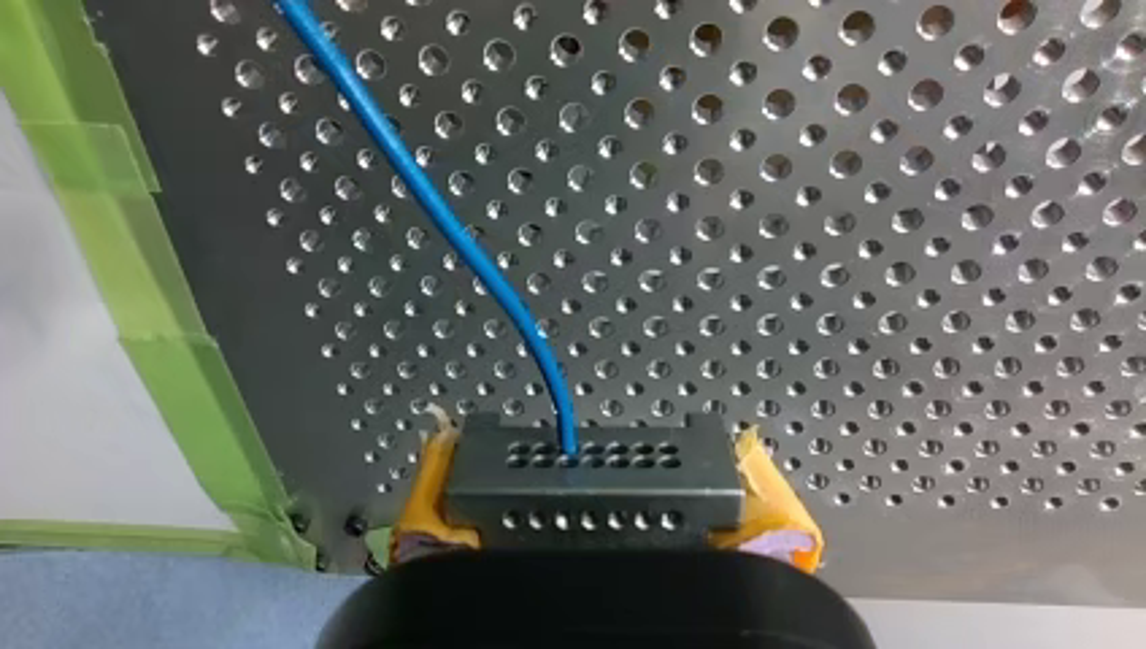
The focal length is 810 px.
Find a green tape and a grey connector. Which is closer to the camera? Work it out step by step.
Green tape: at (163, 312), depth: about 32.4 cm
Grey connector: at (595, 469), depth: about 11.5 cm
Depths: 11.5 < 32.4
Answer: grey connector
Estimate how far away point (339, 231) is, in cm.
28.7
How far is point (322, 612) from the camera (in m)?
0.448
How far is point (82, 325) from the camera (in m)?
0.336
